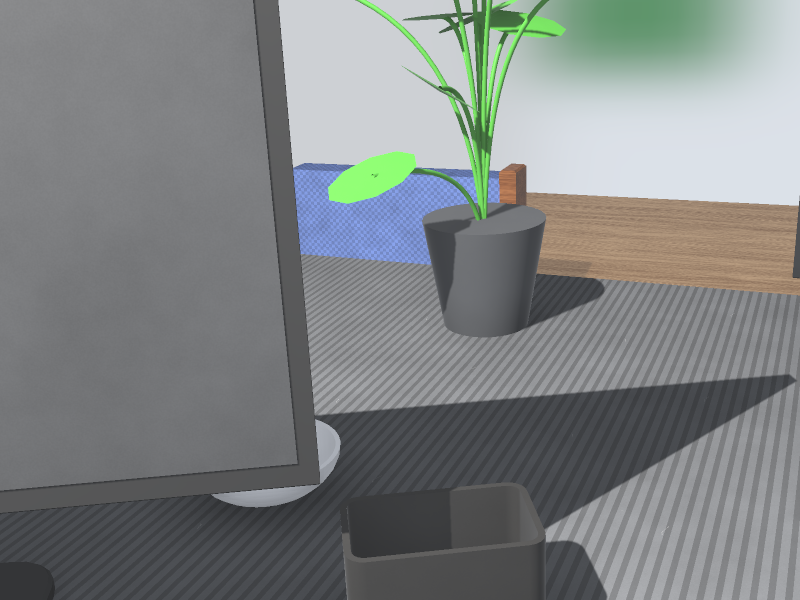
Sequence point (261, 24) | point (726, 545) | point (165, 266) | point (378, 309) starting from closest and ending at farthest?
point (261, 24) < point (165, 266) < point (726, 545) < point (378, 309)

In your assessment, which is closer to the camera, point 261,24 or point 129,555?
point 261,24

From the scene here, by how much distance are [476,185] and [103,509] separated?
396 mm

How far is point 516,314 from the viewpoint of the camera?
81.5 cm

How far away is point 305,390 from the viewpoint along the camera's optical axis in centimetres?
41.0

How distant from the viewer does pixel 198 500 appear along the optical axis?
59.2cm

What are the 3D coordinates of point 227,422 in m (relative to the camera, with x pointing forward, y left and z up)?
(0.411, 0.073, -0.052)

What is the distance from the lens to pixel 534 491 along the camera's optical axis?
582 mm

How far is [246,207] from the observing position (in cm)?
38.2

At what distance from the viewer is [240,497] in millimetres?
555

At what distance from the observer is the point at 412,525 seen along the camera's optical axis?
0.49 m

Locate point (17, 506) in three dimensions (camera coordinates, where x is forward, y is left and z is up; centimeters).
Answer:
(41.6, 16.4, -8.8)

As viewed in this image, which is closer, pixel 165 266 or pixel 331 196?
pixel 165 266

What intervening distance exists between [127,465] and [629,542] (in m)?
0.27

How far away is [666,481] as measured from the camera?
0.58 m

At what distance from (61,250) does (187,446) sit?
9.8 cm

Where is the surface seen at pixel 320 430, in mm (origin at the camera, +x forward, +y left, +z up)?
(621, 51, -83)

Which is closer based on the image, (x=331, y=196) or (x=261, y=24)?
(x=261, y=24)

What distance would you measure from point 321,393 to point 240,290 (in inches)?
13.52

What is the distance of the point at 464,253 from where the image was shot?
0.78m

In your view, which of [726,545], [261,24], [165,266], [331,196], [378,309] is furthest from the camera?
[378,309]

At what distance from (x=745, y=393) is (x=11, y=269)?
20.14 inches

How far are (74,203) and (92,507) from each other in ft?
0.91
